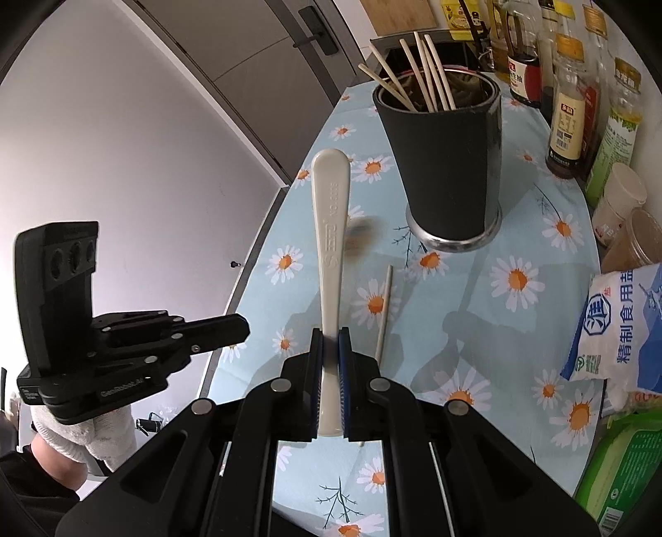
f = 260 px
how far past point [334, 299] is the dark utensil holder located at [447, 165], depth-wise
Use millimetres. 55 mm
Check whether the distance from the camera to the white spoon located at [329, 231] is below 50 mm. no
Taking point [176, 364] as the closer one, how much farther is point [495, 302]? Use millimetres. 93 mm
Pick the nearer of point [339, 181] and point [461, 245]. point [339, 181]
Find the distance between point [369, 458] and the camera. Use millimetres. 193 mm
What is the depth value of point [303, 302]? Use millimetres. 309 mm
